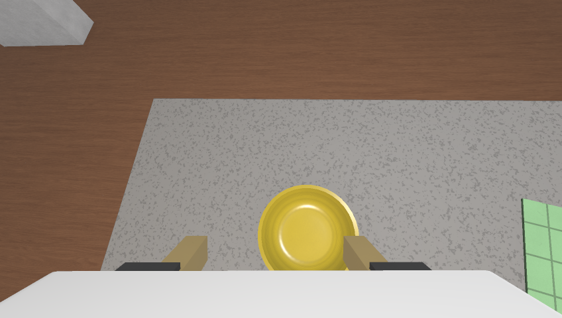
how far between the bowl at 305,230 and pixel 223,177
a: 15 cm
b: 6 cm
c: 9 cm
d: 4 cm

c

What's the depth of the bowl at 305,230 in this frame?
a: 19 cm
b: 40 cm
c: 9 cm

a

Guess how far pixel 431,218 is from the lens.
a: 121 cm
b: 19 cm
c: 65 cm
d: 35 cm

b

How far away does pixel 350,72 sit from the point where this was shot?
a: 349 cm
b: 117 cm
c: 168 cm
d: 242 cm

b

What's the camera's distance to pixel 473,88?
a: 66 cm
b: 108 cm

b

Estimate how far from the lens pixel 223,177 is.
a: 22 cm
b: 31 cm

a

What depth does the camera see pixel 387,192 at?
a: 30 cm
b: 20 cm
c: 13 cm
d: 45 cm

b

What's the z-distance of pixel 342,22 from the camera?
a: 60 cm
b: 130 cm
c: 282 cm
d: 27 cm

b

